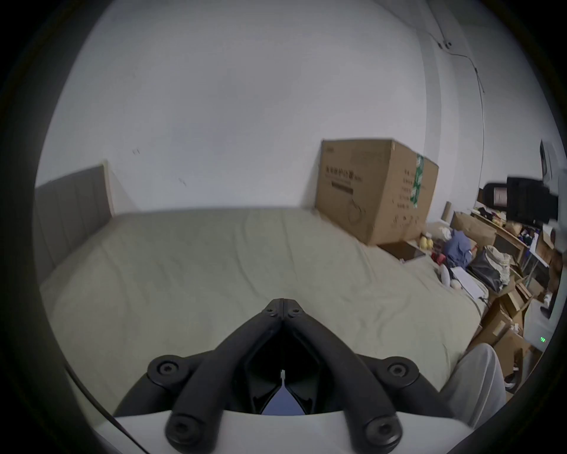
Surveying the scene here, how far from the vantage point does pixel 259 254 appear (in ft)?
1.915

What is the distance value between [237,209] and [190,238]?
1.427 ft

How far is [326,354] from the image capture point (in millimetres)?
54

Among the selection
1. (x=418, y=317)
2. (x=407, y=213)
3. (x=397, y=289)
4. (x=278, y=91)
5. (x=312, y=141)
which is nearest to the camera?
(x=418, y=317)

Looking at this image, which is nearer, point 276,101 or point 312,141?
point 276,101

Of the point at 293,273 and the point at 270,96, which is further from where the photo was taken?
the point at 270,96

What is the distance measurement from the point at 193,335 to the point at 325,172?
110.9 centimetres

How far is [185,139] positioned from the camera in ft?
2.632

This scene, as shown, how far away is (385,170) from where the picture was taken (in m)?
0.607

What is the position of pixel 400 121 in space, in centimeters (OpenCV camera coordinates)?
(113.8, -103.6, 115.9)

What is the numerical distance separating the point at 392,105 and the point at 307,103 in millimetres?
914

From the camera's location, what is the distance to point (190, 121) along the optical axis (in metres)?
0.766

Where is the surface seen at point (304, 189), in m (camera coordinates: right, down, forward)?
(0.148, -0.272, 1.186)

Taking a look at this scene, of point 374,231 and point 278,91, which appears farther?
point 278,91

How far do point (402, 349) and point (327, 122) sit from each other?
128.1 cm

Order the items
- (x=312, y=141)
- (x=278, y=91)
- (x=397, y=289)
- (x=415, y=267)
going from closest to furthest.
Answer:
(x=397, y=289) < (x=415, y=267) < (x=278, y=91) < (x=312, y=141)

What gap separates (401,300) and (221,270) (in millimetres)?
564

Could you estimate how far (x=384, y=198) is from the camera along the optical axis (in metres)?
0.641

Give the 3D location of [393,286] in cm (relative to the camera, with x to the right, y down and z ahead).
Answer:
(36.9, 19.9, 46.2)

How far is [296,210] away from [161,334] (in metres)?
0.981

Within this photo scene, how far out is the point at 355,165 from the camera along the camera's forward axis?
2.569 feet

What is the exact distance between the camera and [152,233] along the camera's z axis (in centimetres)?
61.9

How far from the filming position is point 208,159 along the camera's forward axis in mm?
901
